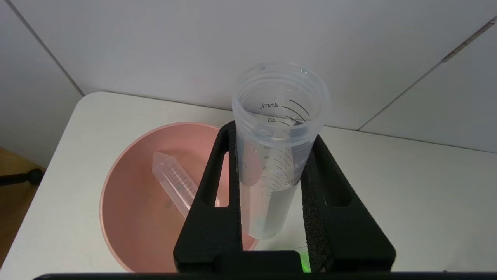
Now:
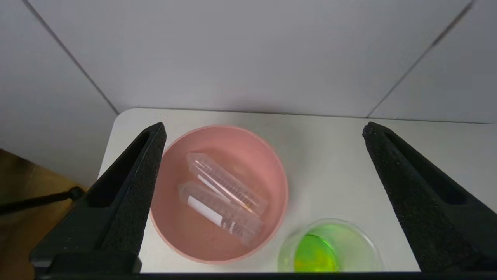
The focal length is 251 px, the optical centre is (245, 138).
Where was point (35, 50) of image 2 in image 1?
out of view
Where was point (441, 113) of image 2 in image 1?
[433, 135]
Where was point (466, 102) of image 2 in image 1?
[461, 127]
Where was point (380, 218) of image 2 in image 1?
hidden
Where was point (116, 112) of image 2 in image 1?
[81, 94]
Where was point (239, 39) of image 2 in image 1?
[226, 26]
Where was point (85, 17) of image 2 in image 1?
out of view
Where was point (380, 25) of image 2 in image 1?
[390, 30]
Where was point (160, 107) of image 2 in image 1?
[131, 94]
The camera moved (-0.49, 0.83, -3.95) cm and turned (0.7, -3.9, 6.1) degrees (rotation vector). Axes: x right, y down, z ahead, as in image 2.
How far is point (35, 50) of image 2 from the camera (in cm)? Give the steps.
In image 1: out of view, so can't triangulate
Depth by eye ≈ 28.0 cm
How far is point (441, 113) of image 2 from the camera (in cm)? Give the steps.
In image 1: (433, 135)
Lens distortion: small
With the camera's turn undone = (433, 135) rotated by (-0.7, 3.9, -6.1) degrees = (460, 116)
Parallax in x = 460 - 441 = 19 px
Pixels from centre = 460 - 245 = 215 px
Depth = (focal length × move right - pixels from centre × move ahead) / parallax = (251 × (-0.49) - 215 × (-3.95)) / 19 = (-122.99 - (-849.25)) / 19 = 726.26 / 19 = 38.2 cm
